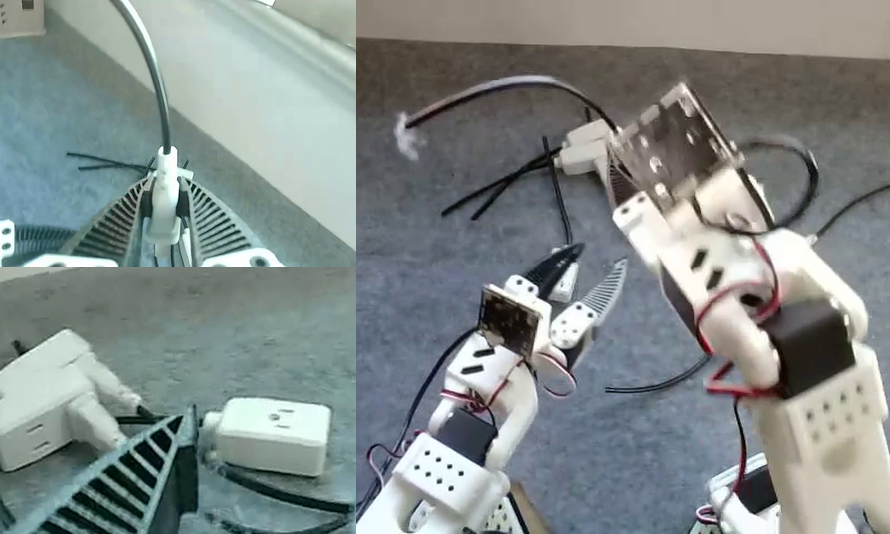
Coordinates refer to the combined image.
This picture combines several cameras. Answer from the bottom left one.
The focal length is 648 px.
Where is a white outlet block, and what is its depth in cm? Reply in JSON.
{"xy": [45, 401], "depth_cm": 30.6}
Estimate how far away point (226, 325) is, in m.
0.419
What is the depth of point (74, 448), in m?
0.323
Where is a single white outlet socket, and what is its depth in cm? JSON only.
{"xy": [271, 430], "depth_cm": 29.1}
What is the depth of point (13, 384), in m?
0.321
